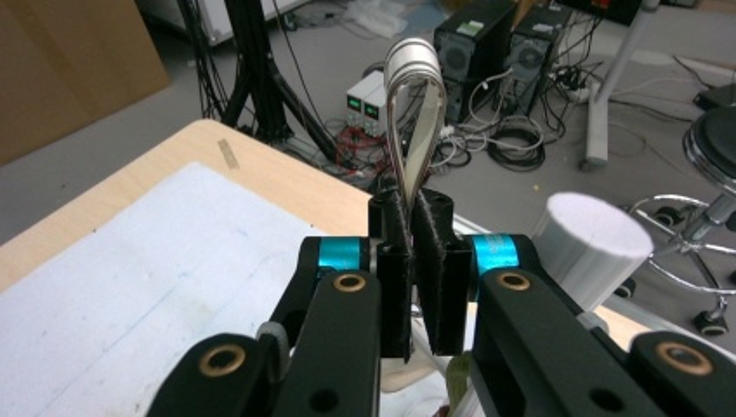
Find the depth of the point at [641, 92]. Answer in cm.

It's about 168.7 centimetres away.

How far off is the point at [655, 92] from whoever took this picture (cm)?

Somewhere near 168.6 centimetres.

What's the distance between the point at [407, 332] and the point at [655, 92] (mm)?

roughly 2124 millimetres

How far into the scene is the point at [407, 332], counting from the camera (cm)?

The camera is 8.7 centimetres from the point at [407, 332].

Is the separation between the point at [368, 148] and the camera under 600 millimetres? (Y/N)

N

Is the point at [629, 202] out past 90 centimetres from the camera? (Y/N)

Y

